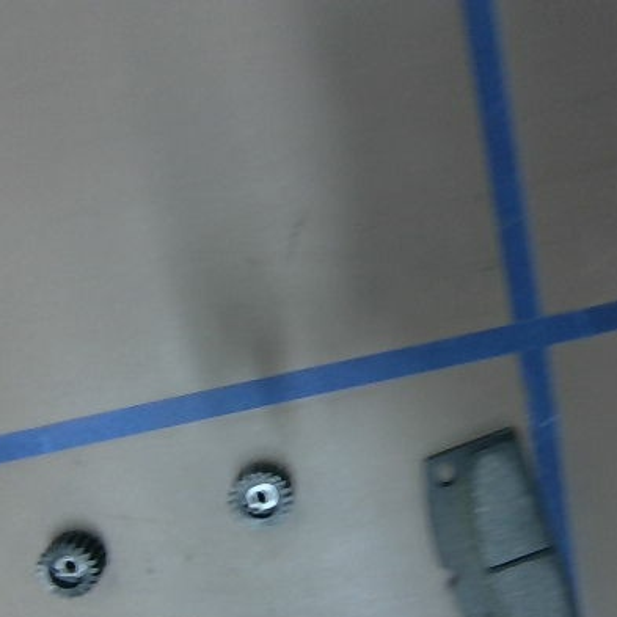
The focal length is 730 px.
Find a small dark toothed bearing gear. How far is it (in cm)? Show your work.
Location: (71, 565)
Edge pixels: (57, 593), (87, 532)
Size in pixels = sqrt((87 - 57)^2 + (593 - 532)^2) = 68 px
Real size: about 2.5 cm
Depth = focal length * real size / size in pixels = 730 * 2.5 / 68 = 26.8 cm
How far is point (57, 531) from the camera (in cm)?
26.1
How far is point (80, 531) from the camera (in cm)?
26.1
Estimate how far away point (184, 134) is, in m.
0.23
